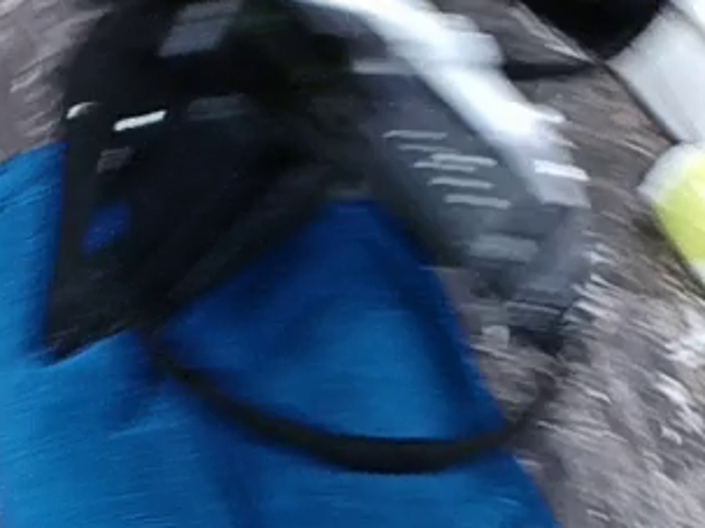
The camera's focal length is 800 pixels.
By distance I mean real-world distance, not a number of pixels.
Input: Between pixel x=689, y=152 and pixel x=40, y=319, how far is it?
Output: 0.316 m
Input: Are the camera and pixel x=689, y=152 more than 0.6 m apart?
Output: Nope
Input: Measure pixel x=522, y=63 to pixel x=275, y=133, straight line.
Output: 0.280 m
